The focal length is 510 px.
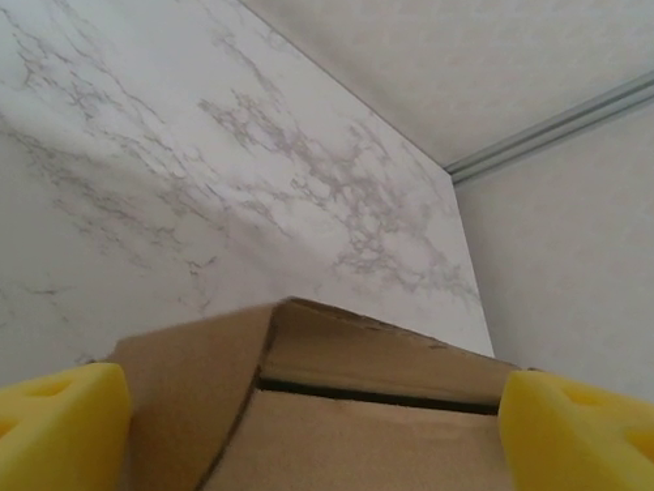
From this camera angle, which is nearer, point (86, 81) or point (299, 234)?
point (86, 81)

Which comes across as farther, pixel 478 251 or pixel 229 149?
pixel 478 251

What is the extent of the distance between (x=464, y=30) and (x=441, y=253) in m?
0.301

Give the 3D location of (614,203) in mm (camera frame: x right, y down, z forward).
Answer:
(431, -64, 774)

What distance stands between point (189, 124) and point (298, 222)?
0.443 feet

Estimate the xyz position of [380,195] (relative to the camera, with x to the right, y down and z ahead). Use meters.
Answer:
(0.067, -0.064, 0.645)

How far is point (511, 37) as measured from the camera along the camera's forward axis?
26.10 inches

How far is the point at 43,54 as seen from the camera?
31.6 cm

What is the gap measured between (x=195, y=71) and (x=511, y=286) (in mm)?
615

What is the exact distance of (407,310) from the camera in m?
0.597

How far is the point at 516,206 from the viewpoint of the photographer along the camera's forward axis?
870 mm

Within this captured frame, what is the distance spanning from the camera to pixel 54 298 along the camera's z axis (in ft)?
0.888

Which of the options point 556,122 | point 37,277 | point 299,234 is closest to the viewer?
point 37,277

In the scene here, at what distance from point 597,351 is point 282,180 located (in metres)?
0.539

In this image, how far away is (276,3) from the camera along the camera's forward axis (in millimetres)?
573

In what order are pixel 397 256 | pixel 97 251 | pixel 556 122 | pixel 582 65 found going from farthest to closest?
pixel 556 122, pixel 582 65, pixel 397 256, pixel 97 251

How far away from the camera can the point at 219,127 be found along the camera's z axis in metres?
0.434

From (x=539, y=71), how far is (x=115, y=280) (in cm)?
66.2

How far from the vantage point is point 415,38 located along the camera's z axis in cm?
64.8

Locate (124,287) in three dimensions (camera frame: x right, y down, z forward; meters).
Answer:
(-0.123, 0.026, 0.308)

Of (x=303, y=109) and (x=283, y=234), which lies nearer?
(x=283, y=234)

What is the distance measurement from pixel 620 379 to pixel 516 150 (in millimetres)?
392

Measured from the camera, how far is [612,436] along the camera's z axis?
0.069 meters
